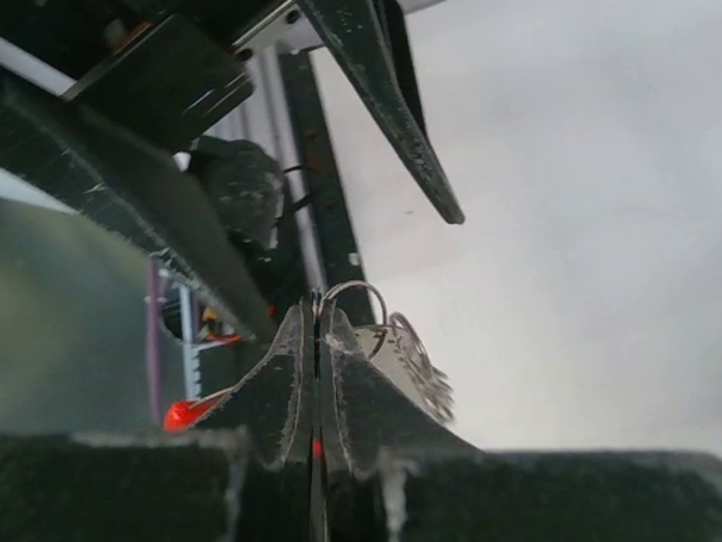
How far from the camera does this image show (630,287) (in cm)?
44.4

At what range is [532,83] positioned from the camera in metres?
0.543

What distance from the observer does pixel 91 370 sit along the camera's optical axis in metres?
0.521

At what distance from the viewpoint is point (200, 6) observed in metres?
0.163

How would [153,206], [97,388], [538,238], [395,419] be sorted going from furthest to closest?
[97,388] > [538,238] > [153,206] > [395,419]

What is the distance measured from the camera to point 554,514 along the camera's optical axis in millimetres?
32

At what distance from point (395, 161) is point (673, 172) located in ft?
0.728

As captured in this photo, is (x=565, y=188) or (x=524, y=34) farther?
(x=524, y=34)

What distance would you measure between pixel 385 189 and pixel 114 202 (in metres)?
0.395

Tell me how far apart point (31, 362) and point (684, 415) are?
532mm

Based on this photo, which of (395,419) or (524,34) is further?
(524,34)

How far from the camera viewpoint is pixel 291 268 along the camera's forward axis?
496mm

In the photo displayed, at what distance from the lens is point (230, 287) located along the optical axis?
6.89 inches

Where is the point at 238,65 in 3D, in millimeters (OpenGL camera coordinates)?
(-39, 65, -187)

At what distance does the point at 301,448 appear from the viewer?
7.0cm

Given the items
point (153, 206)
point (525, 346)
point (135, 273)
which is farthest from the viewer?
point (135, 273)

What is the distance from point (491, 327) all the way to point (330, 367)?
1.214 feet

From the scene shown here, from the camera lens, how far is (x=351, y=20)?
0.453 ft

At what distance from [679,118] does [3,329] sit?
0.634 metres

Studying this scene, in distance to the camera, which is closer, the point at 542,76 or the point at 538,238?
the point at 538,238

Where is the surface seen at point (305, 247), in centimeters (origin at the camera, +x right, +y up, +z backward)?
(-4.9, 2.1, -52.8)

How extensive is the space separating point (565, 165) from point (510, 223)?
68 millimetres

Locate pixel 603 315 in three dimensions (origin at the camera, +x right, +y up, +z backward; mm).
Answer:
(172, -31, -440)
